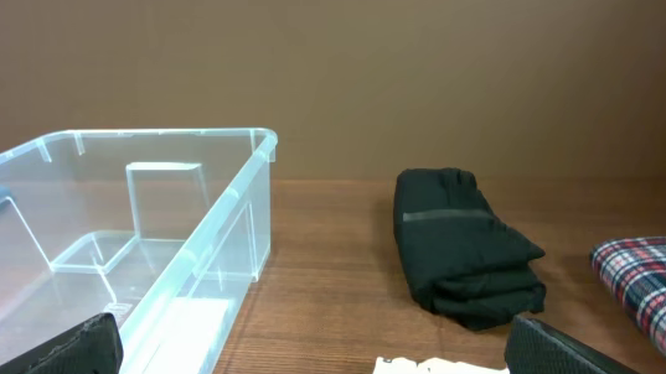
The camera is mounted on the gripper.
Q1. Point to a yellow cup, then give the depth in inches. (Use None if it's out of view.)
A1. None

Q2. What depth does the camera see point (366, 130) at in inches?
A2. 23.2 in

Q3. What's the depth of point (197, 372) in this frame in inches?
A3. 11.2 in

Q4. Locate the black cloth and estimate the distance from the camera (inches). (Use None if it's out of view.)
A4. (464, 245), 14.5 in

